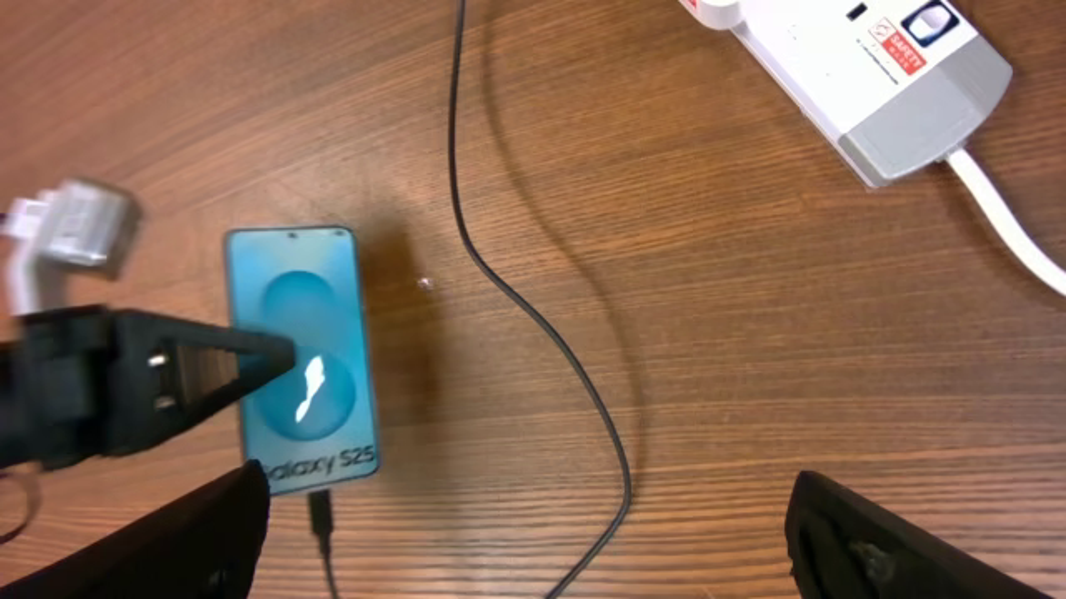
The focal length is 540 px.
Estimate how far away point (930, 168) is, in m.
0.250
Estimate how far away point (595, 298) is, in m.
0.305
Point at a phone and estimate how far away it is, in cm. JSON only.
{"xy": [308, 416], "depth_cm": 29.4}
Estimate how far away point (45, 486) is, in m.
0.475
